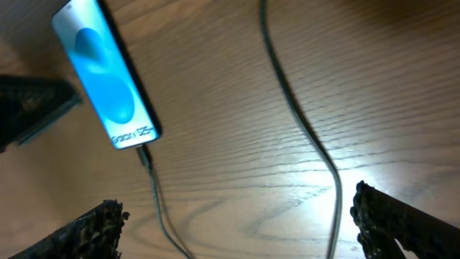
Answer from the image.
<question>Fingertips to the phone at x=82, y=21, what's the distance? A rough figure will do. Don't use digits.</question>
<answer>two hundred thirty-eight millimetres</answer>
